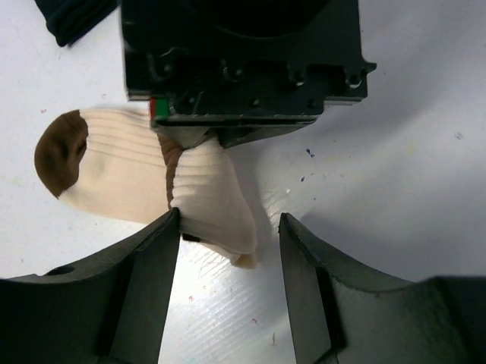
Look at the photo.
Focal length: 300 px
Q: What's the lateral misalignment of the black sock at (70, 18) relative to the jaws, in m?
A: Taken left-right from the claw, the black sock at (70, 18) is located 0.132 m left.
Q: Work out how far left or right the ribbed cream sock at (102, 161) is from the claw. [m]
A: The off-center distance of the ribbed cream sock at (102, 161) from the gripper centerline is 0.095 m left.
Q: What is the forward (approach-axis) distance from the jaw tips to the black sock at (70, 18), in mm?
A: Along the gripper's pointing direction, the black sock at (70, 18) lies ahead of the fingertips by 165 mm.
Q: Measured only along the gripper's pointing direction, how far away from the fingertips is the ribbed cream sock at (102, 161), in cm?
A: In the pointing direction, the distance still to close between the jaws and the ribbed cream sock at (102, 161) is 6.4 cm.
